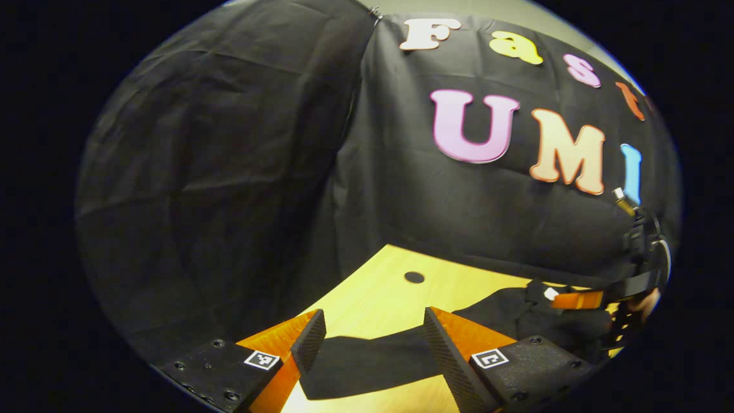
Question: How distant is pixel column 290, row 284 from pixel column 401, row 131? [inches] Digits only.
Answer: 29.5

Question: what is distance of pixel column 244, row 192 to the camera
[inches] Digits only.
Answer: 16.6

Question: What's the depth to pixel column 298, row 208? [inches] Digits only.
Answer: 24.5

Question: checking depth order, pixel column 290, row 284 or pixel column 326, row 63 nearer the camera?
Answer: pixel column 326, row 63

Question: distance camera pixel column 246, row 281
[inches] Digits only.
Answer: 17.9

